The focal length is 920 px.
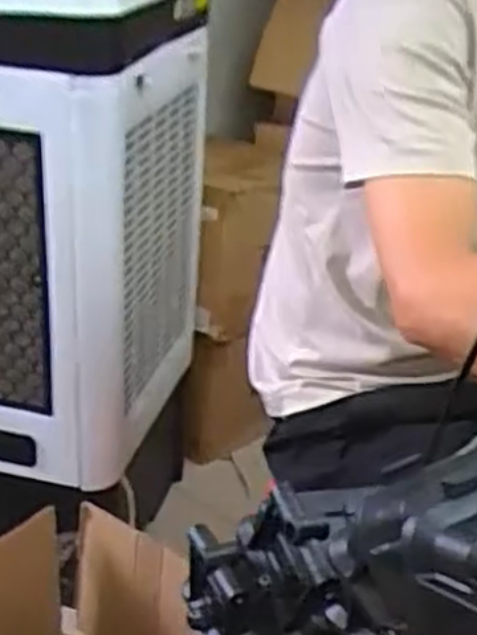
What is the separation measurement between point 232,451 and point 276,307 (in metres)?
0.956

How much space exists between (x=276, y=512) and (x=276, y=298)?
0.639 metres

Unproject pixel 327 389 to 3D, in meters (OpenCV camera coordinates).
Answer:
(0.095, 0.077, 0.973)

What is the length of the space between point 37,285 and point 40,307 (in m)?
0.035

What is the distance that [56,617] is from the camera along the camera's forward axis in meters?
1.099

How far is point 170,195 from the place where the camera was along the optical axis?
1.760m

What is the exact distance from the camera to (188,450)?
6.615 ft

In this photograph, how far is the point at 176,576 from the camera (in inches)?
39.06

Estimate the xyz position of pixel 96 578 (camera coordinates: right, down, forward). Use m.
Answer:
(-0.169, 0.310, 1.068)

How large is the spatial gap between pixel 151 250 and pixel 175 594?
2.591ft

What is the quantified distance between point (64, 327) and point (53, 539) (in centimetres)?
38.2

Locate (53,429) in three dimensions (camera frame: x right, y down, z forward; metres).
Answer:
(-0.282, 0.171, 1.398)

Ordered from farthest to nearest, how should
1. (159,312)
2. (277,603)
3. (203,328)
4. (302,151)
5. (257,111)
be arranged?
(257,111), (203,328), (159,312), (302,151), (277,603)

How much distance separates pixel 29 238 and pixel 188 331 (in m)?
0.613

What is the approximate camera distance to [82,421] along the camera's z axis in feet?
4.587

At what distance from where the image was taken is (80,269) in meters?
1.337

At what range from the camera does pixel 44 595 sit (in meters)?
1.093

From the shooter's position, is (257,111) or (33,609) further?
(257,111)

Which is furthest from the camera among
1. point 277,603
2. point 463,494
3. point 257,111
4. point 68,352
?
point 257,111

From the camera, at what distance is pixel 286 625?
46.0 cm

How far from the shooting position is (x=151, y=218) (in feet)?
5.386

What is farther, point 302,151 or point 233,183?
point 233,183

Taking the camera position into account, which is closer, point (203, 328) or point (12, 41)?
point (12, 41)
